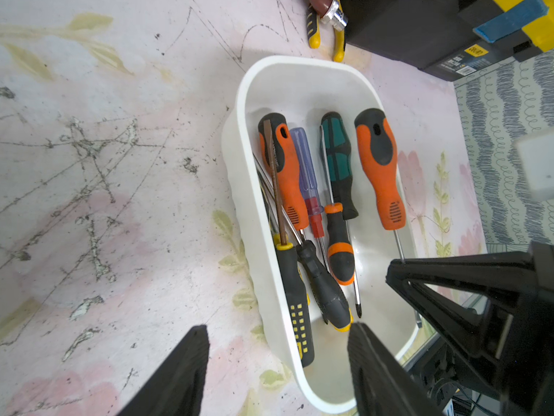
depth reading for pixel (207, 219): 8.0 inches
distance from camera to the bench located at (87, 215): 6.3 inches
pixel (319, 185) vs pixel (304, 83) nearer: Pixel (304, 83)
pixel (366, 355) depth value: 3.3 inches
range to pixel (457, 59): 15.7 inches
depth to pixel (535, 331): 4.8 inches
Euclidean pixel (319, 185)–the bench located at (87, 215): 8.1 inches
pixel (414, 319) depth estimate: 9.4 inches
